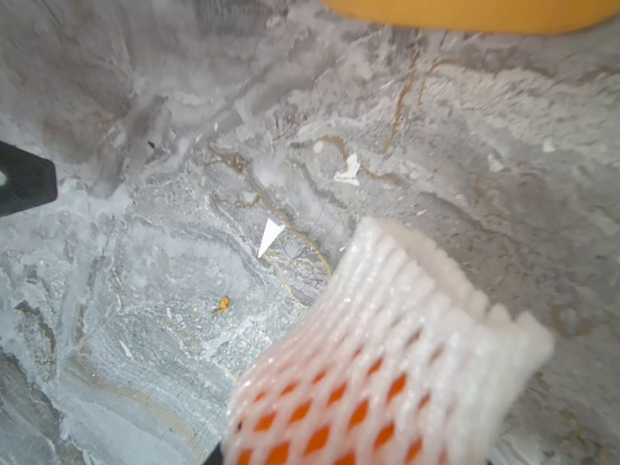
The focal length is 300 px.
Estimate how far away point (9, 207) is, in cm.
11.6
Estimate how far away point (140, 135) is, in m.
0.171
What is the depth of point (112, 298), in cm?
17.9
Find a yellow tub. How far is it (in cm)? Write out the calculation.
Position in the image: (499, 12)
Opposite edges: (341, 13), (617, 13)
Apparent span = 617 - 341 = 276 px
Physical span ≈ 10.5 cm
Distance = focal length * physical span / apparent span = 300 * 10.5 / 276 = 11.4 cm
